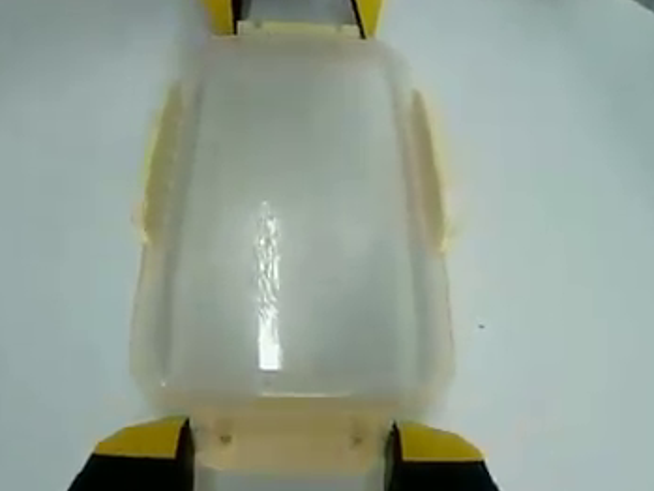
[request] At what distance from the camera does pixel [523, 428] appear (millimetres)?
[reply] About 130 mm
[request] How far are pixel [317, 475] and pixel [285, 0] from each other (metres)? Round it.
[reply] About 0.24 m
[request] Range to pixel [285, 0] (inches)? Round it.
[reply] About 8 in
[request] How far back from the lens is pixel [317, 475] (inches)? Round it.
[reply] About 4 in
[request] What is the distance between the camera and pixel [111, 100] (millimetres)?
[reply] About 167 mm
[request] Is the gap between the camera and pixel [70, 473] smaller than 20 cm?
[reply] Yes
